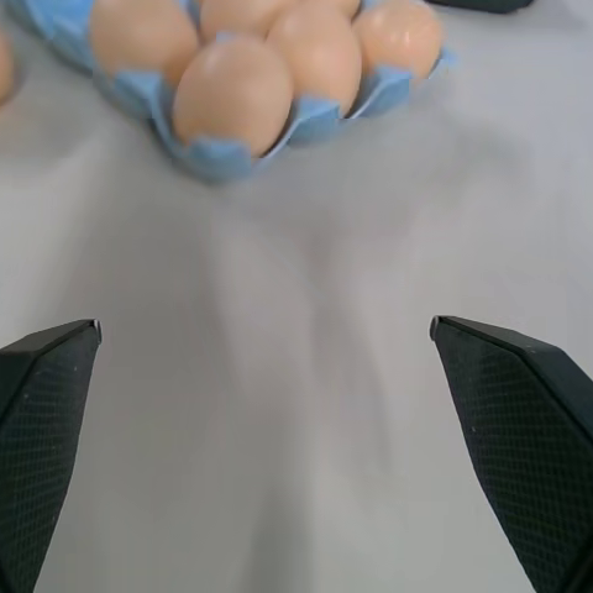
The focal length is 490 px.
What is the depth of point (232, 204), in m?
0.200
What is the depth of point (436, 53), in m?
0.223
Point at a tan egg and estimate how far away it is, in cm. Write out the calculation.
Location: (134, 33)
Edge pixels: (90, 43), (198, 43)
Size in pixels = 198 - 90 = 108 px
Real size: about 4.6 cm
Depth = focal length * real size / size in pixels = 490 * 4.6 / 108 = 20.9 cm
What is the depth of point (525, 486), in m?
0.071
